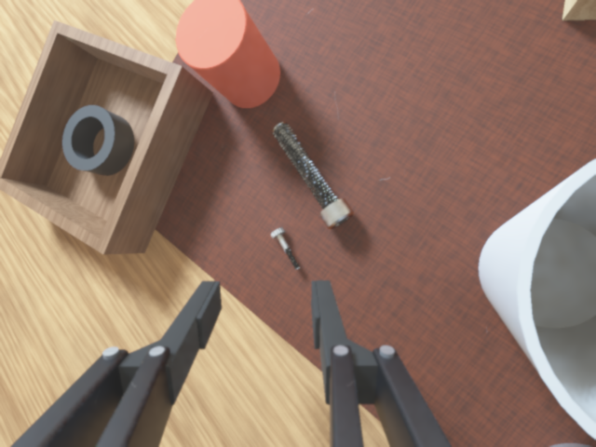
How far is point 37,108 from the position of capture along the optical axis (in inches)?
9.69

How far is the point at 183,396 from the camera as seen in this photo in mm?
232

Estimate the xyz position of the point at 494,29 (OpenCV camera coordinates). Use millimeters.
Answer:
(113, -112, 189)

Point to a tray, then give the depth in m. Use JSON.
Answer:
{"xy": [131, 100], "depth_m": 0.257}

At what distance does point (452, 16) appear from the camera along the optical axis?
196mm

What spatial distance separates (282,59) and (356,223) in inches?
4.90

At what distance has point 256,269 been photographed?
0.222 metres

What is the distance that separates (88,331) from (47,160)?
143 millimetres

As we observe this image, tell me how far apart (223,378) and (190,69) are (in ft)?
0.738

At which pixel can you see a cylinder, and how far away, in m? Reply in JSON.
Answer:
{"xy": [228, 51], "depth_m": 0.176}

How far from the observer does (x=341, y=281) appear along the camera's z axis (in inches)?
8.07

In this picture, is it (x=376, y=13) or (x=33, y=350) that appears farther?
(x=33, y=350)

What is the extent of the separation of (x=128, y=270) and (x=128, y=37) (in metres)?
0.188

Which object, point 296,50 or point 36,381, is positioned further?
point 36,381

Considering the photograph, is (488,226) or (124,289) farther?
(124,289)

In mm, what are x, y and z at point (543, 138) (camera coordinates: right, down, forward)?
(134, -46, 179)

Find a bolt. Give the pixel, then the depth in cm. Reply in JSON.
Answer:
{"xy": [285, 246], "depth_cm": 21.0}

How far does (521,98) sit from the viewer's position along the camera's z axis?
0.602 ft

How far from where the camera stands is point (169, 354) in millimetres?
109

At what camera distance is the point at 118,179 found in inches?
10.06
